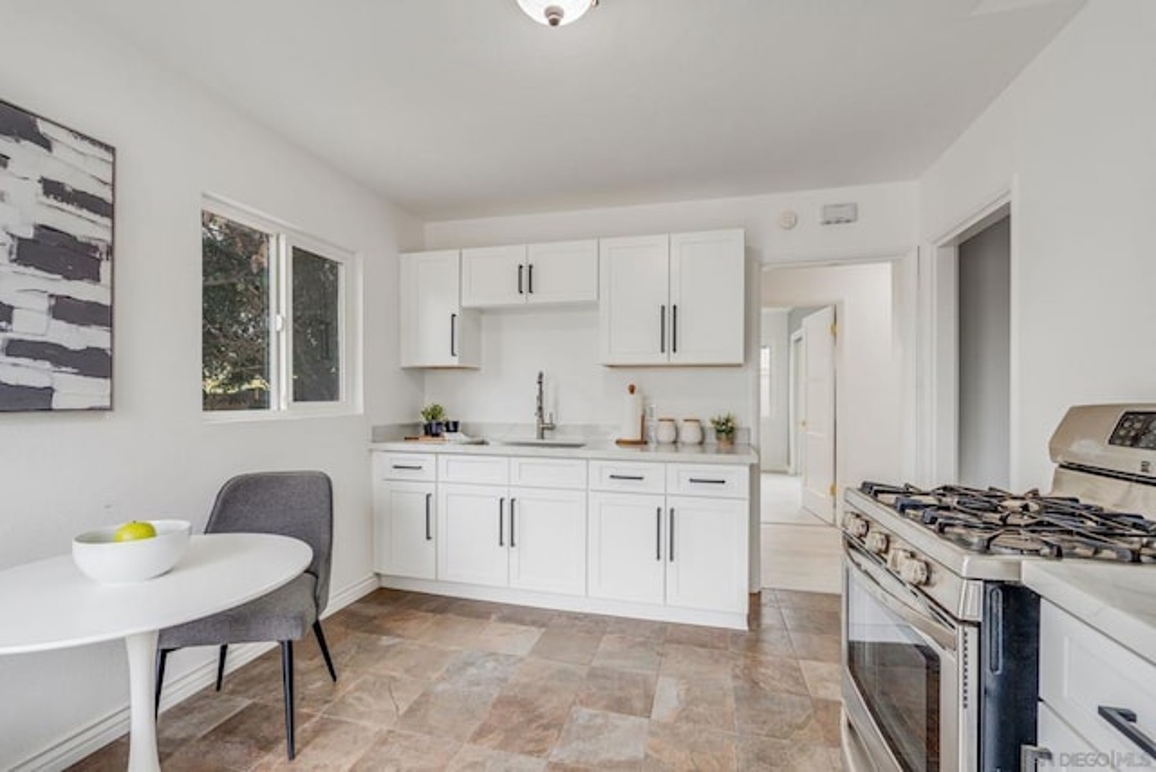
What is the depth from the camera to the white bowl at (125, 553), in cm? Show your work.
Edges: (71, 553), (190, 540)
Physical size parallel to the image plane ≈ 29.9 cm
Size in pixels = √((190 − 71)² + (553 − 540)²) = 120 px
Focal length ≈ 540 px
Distance = focal length × physical size ÷ size in pixels = 540 × 29.9 ÷ 120 = 134.6 cm
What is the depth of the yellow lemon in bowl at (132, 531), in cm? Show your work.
Edges: (113, 535), (156, 529)
Physical size parallel to the image plane ≈ 11.0 cm
Size in pixels = √((156 − 113)² + (535 − 529)²) = 43 px
Distance = focal length × physical size ÷ size in pixels = 540 × 11.0 ÷ 43 = 138.1 cm
